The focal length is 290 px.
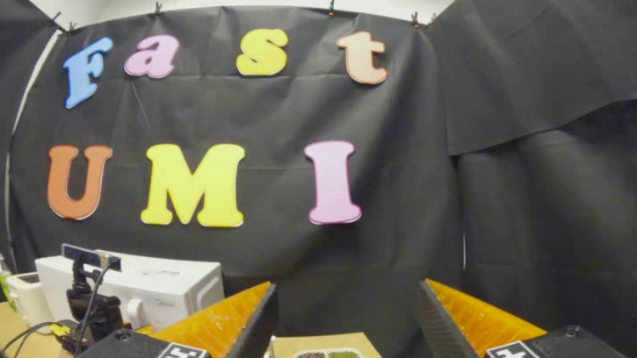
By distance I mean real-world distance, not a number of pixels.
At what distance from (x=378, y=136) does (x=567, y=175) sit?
2.130 feet

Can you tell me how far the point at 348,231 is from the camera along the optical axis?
0.947 m

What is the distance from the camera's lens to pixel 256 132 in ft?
3.172

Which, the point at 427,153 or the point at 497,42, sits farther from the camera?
the point at 427,153

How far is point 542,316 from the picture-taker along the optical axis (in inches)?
20.54

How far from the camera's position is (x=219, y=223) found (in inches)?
35.09

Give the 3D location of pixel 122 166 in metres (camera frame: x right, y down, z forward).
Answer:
(-0.701, -0.049, 0.842)

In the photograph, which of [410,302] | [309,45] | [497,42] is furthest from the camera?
[309,45]

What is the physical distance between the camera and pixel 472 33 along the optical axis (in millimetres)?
824

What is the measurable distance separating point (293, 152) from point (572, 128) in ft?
2.855

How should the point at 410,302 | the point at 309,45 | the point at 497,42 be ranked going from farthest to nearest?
the point at 309,45 > the point at 410,302 > the point at 497,42

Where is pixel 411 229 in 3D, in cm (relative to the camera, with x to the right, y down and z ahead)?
(32.9, 20.5, 95.9)

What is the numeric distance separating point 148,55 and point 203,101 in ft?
1.253

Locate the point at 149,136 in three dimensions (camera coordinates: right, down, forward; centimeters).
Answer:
(-60.7, -17.0, 88.4)

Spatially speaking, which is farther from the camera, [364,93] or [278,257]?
[364,93]

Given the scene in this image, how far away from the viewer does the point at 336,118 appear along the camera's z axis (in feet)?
3.332

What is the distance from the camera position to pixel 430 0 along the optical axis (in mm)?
1237

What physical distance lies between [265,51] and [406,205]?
859 mm

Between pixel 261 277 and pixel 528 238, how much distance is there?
840 mm

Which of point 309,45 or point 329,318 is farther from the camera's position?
point 309,45

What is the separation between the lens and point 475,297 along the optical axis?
81.3cm

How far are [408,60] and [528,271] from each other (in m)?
1.017

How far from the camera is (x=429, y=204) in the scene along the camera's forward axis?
0.968 meters
